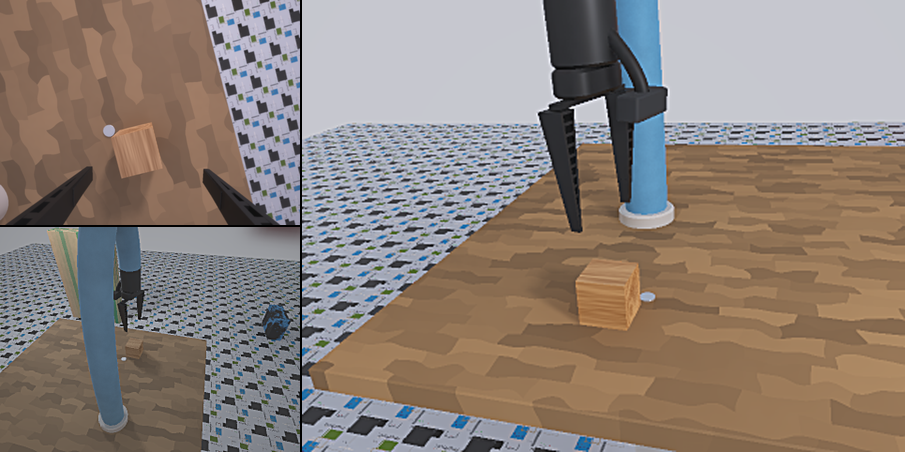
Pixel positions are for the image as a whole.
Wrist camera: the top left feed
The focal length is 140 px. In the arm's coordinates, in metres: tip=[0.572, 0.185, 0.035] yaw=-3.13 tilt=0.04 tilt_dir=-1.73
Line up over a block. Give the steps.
Block: at (136, 150)
Where the gripper would land: (148, 145)
Error right in the image ~ -0.015 m
Error up in the image ~ -0.007 m
Image right, in the arm's axes = (cos(yaw), sin(yaw)) = (cos(-3.13), sin(-3.13)) = (-1.000, -0.012)
Image up, in the arm's axes = (-sin(yaw), cos(yaw)) = (0.012, -1.000)
Move = error right * image right + error up * image up = -0.015 * (-1.000, -0.012) + (-0.007) * (0.012, -1.000) = (0.015, 0.007) m
Target = tip + move = (0.572, 0.185) + (0.015, 0.007) = (0.587, 0.192) m
Distance to move = sqrt(0.015**2 + 0.007**2) = 0.017 m
Lined up to begin with (within 0.02 m)? 0.017 < 0.02, so yes
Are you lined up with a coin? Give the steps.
Coin: at (108, 130)
Where the gripper would land: (148, 145)
Error right in the image ~ -0.068 m
Error up in the image ~ 0.008 m
Image right, in the arm's axes = (cos(yaw), sin(yaw)) = (cos(-3.13), sin(-3.13)) = (-1.000, -0.012)
Image up, in the arm's axes = (-sin(yaw), cos(yaw)) = (0.012, -1.000)
Move = error right * image right + error up * image up = -0.068 * (-1.000, -0.012) + 0.008 * (0.012, -1.000) = (0.068, -0.007) m
Target = tip + move = (0.572, 0.185) + (0.068, -0.007) = (0.640, 0.178) m
Distance to move = sqrt(0.068**2 + (-0.007)**2) = 0.068 m
Lined up (within 0.02 m)? 0.068 >= 0.02, so no
